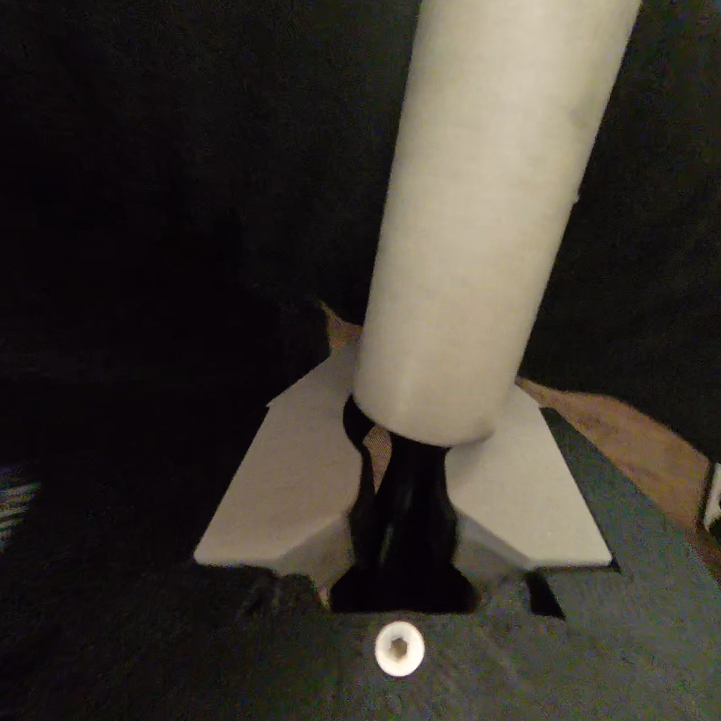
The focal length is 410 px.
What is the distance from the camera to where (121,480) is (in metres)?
0.140

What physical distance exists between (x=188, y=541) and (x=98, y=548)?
8.2cm

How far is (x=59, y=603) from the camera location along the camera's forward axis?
125 millimetres

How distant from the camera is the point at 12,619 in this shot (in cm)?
12.1

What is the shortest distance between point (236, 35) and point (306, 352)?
16.9 cm

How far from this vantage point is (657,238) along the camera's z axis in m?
0.130

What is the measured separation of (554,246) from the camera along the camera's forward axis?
6.4cm

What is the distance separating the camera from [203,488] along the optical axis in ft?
0.253

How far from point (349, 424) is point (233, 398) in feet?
0.336

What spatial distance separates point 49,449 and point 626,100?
19.0 cm

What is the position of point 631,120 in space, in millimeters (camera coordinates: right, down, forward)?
(77, -68, 109)

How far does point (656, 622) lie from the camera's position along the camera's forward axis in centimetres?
5.1

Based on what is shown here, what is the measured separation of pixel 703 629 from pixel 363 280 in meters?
0.109

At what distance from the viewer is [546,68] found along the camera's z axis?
0.052 metres

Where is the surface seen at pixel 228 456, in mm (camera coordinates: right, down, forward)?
(-26, 20, 85)

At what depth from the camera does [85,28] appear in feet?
0.296

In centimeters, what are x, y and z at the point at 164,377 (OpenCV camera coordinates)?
(-7.2, 0.7, 16.2)
